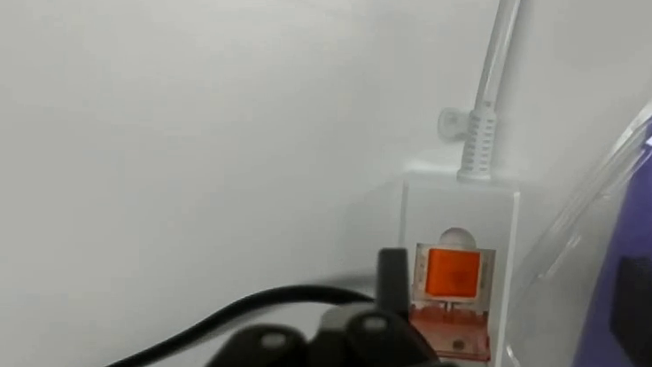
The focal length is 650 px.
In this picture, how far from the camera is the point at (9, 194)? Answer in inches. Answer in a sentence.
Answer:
The distance between the lens and the point at (9, 194) is 13.1 in.
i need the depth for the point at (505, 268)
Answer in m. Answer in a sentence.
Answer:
The point at (505, 268) is at a depth of 0.262 m.
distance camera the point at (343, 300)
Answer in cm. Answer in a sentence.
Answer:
The camera sees the point at (343, 300) at a depth of 30.9 cm.
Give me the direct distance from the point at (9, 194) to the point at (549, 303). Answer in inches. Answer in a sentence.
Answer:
The real-world distance between the point at (9, 194) and the point at (549, 303) is approximately 10.4 in.
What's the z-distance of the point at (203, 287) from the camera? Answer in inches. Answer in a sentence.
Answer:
Relative to the camera, the point at (203, 287) sits at a depth of 12.7 in.
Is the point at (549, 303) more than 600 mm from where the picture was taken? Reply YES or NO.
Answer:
NO.
